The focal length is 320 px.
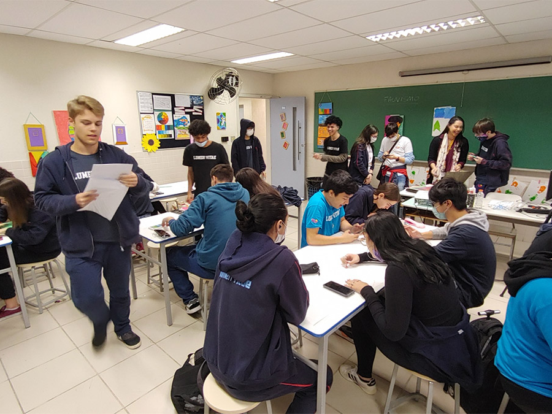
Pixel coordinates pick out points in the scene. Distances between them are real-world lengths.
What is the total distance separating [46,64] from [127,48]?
3.24 feet

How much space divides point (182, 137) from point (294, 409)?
485cm

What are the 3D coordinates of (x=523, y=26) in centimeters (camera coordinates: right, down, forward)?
(259, -189, 329)

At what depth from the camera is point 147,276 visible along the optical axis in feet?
11.7

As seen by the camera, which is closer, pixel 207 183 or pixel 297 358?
pixel 297 358

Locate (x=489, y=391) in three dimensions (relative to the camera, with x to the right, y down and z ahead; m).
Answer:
(1.12, 0.96, 1.65)

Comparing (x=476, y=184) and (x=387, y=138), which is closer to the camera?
(x=476, y=184)

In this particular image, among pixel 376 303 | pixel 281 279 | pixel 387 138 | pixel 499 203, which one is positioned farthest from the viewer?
pixel 387 138

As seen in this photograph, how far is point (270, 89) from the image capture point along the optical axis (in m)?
7.04

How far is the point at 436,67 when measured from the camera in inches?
185

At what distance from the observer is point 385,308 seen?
1.51 m

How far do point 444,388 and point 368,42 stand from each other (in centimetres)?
383

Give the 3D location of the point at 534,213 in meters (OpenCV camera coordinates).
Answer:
(2.60, 0.07, 3.15)

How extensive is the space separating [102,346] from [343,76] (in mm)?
5452

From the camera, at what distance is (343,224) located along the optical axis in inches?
107

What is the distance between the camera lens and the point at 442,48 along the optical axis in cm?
437

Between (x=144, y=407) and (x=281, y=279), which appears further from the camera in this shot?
(x=144, y=407)

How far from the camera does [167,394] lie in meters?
2.04

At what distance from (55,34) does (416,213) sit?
4.52 metres

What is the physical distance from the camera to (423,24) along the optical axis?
3247 millimetres

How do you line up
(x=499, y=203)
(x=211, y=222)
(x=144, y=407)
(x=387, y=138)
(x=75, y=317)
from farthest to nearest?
(x=387, y=138)
(x=499, y=203)
(x=75, y=317)
(x=211, y=222)
(x=144, y=407)

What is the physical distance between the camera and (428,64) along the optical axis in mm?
4806

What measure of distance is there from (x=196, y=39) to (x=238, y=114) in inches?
99.4
